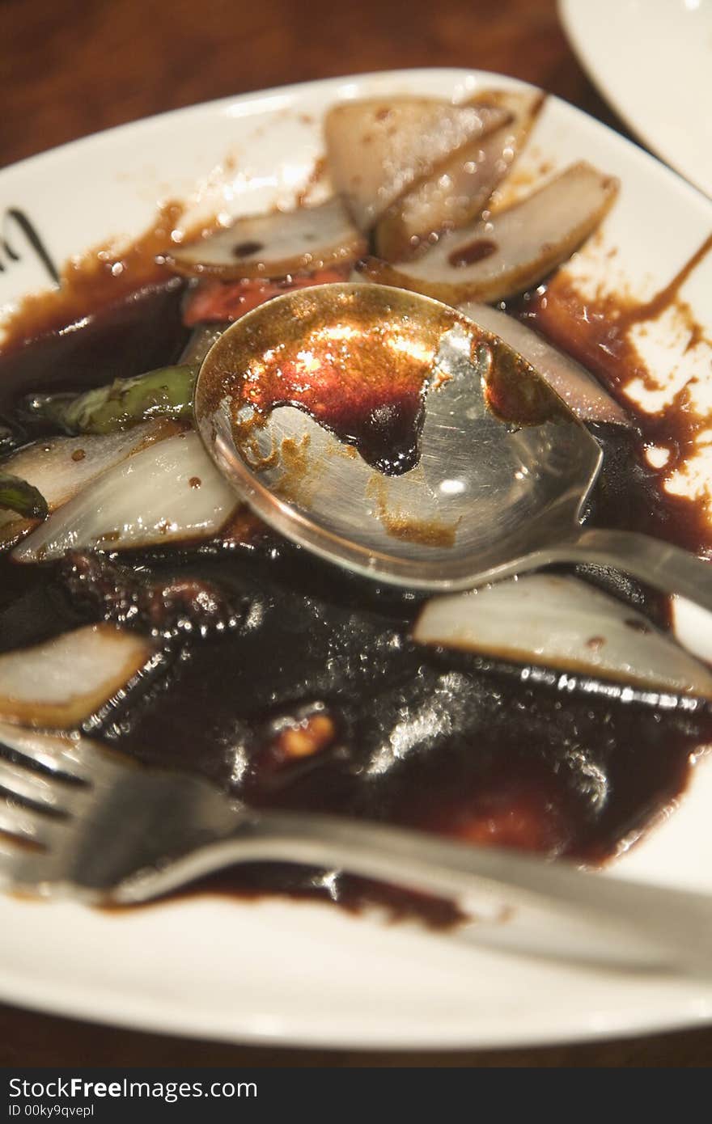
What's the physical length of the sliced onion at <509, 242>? Probably 1.7 in.
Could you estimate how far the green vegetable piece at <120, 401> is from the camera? Depth: 7.3 in.
